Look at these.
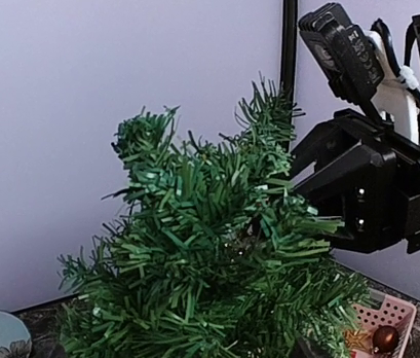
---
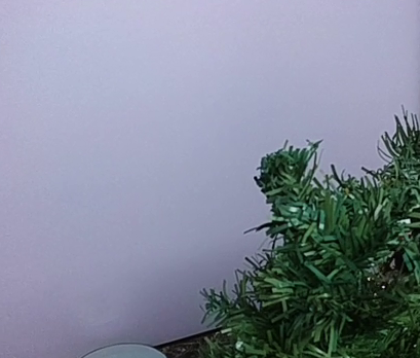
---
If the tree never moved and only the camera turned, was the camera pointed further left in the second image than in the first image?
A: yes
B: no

A

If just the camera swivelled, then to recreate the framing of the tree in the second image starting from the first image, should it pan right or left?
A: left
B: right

A

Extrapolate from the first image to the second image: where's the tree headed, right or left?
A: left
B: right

B

